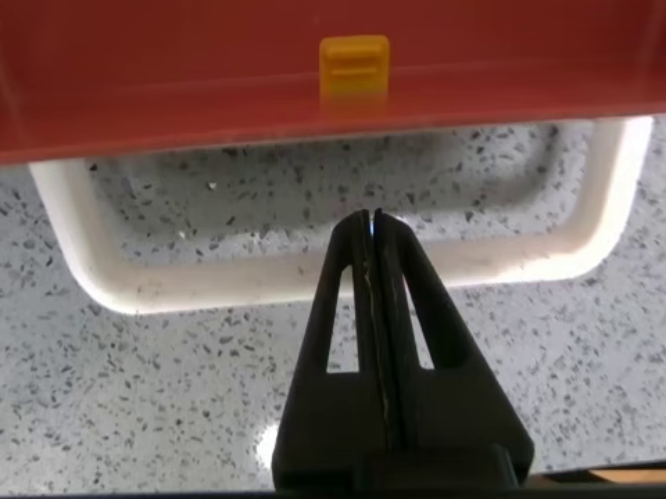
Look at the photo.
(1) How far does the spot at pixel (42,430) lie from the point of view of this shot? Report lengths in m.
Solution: It's about 0.179 meters away.
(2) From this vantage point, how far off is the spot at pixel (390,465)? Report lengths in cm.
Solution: Close to 6.2 centimeters.
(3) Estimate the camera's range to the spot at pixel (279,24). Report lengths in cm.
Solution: It's roughly 12.3 centimeters from the lens.
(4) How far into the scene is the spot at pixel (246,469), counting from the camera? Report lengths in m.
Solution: 0.198 meters or so.
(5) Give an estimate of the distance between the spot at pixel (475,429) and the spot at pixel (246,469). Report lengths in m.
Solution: The distance is about 0.158 meters.
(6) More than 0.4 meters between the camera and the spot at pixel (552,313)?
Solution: No.
